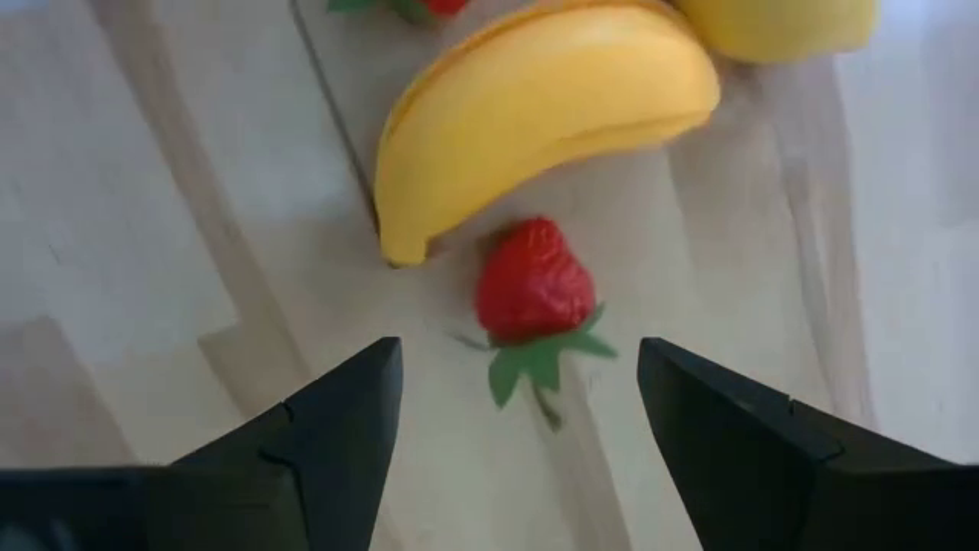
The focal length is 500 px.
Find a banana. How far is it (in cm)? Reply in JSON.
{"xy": [545, 101], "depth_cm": 11.2}
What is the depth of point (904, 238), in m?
0.167
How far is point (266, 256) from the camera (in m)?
0.137
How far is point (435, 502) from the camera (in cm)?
16.2
